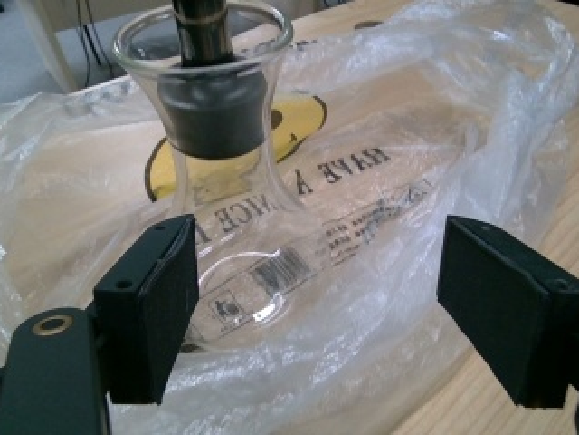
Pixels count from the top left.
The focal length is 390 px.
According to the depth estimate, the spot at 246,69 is 11 cm from the camera.
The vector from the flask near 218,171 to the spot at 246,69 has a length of 4 cm.
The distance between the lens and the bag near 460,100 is 30 cm.
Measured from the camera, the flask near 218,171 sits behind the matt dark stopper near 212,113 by 2 cm.
